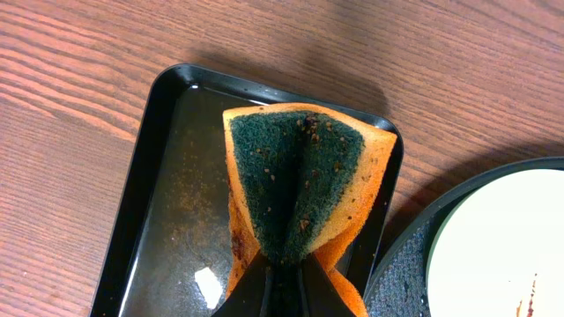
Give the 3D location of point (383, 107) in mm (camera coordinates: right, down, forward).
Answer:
(85, -44, 245)

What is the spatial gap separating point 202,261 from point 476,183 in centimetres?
23.1

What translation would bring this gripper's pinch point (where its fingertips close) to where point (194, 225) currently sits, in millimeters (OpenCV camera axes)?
(-74, 22, 141)

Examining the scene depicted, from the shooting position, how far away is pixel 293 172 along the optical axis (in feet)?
0.29

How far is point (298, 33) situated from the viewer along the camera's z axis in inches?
9.60

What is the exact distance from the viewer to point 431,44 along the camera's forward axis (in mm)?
247

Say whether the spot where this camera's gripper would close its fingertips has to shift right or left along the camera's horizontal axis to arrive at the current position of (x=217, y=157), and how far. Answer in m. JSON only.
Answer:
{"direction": "left", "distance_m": 0.055}

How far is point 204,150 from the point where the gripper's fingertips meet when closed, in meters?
0.16

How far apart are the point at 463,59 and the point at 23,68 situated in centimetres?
37.4

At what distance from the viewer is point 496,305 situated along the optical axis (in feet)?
0.79

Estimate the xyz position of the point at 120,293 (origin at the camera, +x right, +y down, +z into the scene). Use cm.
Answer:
(-13.2, 10.8, 22.7)

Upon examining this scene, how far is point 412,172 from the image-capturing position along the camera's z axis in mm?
246

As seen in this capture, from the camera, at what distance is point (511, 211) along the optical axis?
0.773 feet

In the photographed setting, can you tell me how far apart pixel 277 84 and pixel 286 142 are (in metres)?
0.16

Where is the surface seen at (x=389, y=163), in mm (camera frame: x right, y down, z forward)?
(80, 3, 216)

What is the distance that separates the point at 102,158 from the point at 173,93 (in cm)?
8.4

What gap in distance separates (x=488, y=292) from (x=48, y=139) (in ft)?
1.29

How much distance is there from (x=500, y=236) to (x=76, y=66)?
1.257 ft

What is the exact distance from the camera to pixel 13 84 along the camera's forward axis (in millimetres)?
236

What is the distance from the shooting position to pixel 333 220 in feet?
0.27

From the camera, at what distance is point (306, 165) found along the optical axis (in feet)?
0.28

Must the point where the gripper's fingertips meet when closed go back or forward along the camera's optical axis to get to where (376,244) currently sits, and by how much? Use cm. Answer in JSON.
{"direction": "forward", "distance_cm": 11.2}
